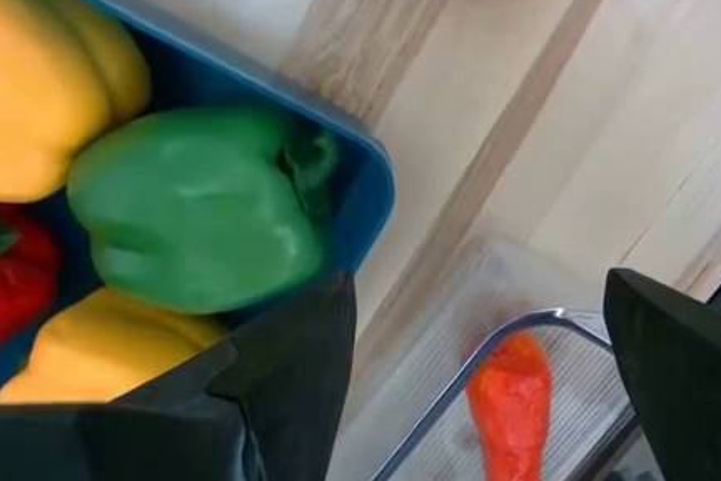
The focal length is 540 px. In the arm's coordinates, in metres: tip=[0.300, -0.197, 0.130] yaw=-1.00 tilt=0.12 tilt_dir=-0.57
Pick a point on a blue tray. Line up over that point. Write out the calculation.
Blue tray: at (368, 206)
Spot straight below the gripper: (421, 154)
Offset right in the image ≈ -0.023 m
Offset up in the image ≈ -0.005 m
Image right, in the arm's axes = (cos(yaw), sin(yaw)) = (cos(-1.00), sin(-1.00)) = (0.540, -0.841)
Image up, in the arm's axes = (-sin(yaw), cos(yaw)) = (0.841, 0.540)
Move = offset right * image right + offset up * image up = -0.023 * (0.540, -0.841) + (-0.005) * (0.841, 0.540) = (-0.017, 0.017) m
New position = tip + move = (0.300, -0.197) + (-0.017, 0.017) = (0.283, -0.180) m
Length of the move = sqrt((-0.017)^2 + 0.017^2) = 0.024 m
Lined up to begin with (within 0.02 m)? 0.024 >= 0.02, so no
